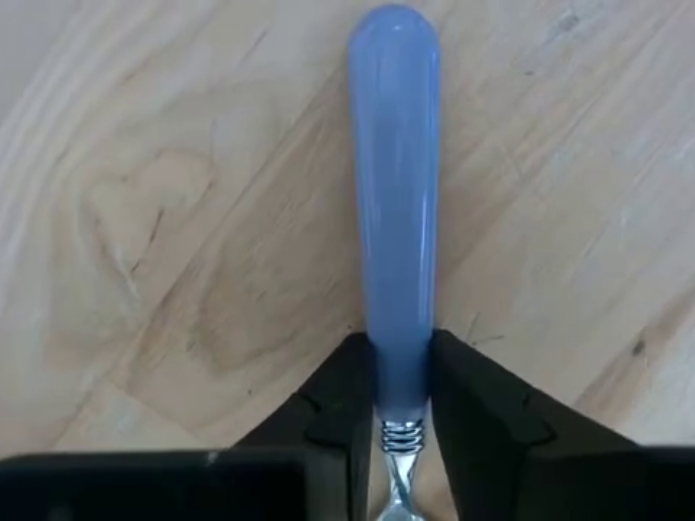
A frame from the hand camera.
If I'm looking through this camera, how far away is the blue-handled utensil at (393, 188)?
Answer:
About 85 mm
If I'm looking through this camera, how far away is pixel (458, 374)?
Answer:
About 81 mm
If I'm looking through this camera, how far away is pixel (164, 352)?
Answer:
About 99 mm
